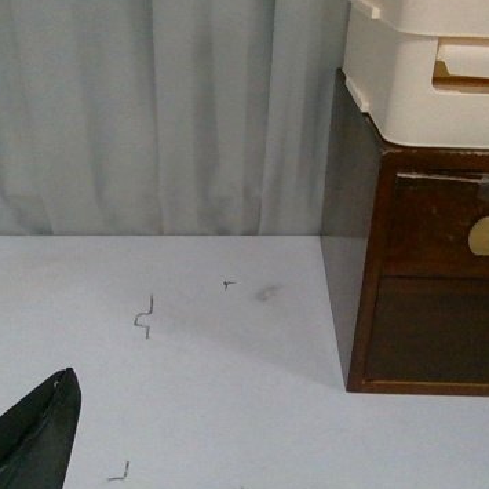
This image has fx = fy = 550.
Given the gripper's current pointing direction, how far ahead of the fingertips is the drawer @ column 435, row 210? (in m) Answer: 0.266 m
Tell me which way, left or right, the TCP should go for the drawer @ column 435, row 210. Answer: right
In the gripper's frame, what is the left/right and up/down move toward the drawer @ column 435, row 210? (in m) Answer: right 0.126 m, then down 0.089 m
